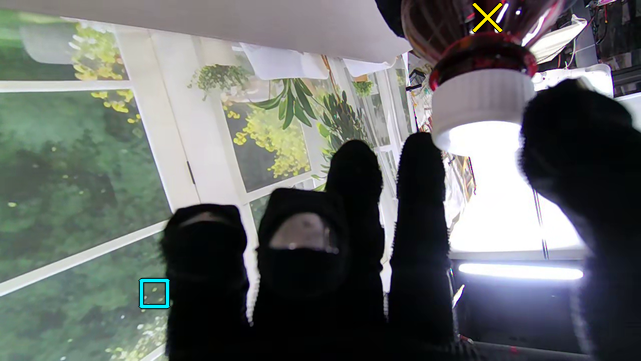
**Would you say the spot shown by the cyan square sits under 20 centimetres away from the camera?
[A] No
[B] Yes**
[A] No

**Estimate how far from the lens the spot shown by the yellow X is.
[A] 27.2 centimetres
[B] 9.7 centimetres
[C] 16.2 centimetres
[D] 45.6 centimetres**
[B] 9.7 centimetres

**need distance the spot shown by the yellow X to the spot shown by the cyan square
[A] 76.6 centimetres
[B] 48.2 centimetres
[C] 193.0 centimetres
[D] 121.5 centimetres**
[B] 48.2 centimetres

